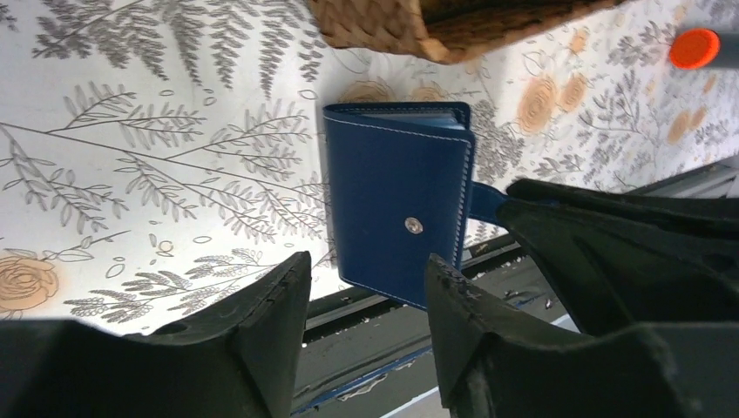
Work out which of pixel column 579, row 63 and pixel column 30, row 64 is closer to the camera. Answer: Pixel column 30, row 64
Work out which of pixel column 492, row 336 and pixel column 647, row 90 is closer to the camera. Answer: Pixel column 492, row 336
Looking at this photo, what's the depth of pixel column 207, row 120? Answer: 167 millimeters
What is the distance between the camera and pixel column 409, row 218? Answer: 186 millimeters
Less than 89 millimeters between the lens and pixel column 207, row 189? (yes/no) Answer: No
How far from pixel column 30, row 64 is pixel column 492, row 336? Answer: 172 millimeters
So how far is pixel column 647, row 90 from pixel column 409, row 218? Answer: 314 millimeters
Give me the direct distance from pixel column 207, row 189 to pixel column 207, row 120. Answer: 33 millimeters
